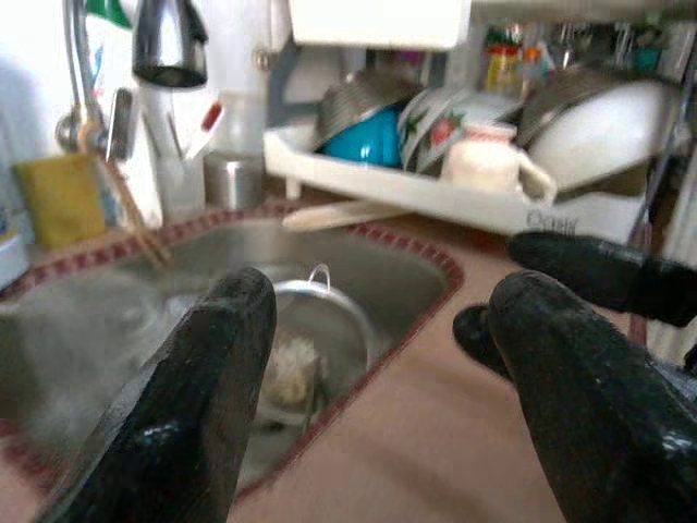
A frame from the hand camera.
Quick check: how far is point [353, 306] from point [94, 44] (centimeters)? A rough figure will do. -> roughly 39 cm
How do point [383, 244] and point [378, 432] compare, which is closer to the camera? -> point [378, 432]
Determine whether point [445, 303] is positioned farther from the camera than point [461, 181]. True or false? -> false
